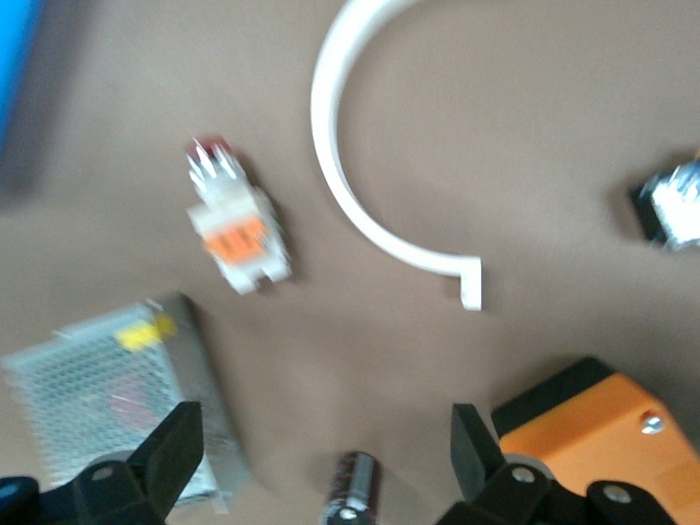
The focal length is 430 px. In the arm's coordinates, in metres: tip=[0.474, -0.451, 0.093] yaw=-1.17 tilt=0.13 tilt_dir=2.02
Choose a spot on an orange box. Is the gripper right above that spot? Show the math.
Orange box: at (597, 439)
Where the gripper would land: (356, 354)
Offset right in the picture ≈ 0.117 m
Offset up in the picture ≈ -0.021 m
Picture right, in the arm's axes = (cos(yaw), sin(yaw)) = (cos(-1.17), sin(-1.17)) = (0.390, -0.921)
Picture up, in the arm's axes = (-sin(yaw), cos(yaw)) = (0.921, 0.390)
Move = offset right · picture right + offset up · picture up = 0.117 · (0.390, -0.921) + (-0.021) · (0.921, 0.390) = (0.026, -0.116) m
Goal = tip + move = (0.474, -0.451) + (0.026, -0.116) = (0.500, -0.567) m
Distance to move = √(0.026² + (-0.116)²) = 0.119 m
Lined up (within 0.02 m)? 0.119 ≥ 0.02, so no
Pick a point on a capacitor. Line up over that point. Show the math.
Capacitor: at (356, 491)
Where the gripper would land: (356, 354)
Offset right in the picture ≈ 0.002 m
Offset up in the picture ≈ -0.067 m
Picture right, in the arm's axes = (cos(yaw), sin(yaw)) = (cos(-1.17), sin(-1.17)) = (0.390, -0.921)
Picture up, in the arm's axes = (-sin(yaw), cos(yaw)) = (0.921, 0.390)
Move = offset right · picture right + offset up · picture up = 0.002 · (0.390, -0.921) + (-0.067) · (0.921, 0.390) = (-0.061, -0.028) m
Goal = tip + move = (0.474, -0.451) + (-0.061, -0.028) = (0.413, -0.479) m
Distance to move = √((-0.061)² + (-0.028)²) = 0.067 m
Lined up to begin with (within 0.02 m)? 0.067 ≥ 0.02, so no
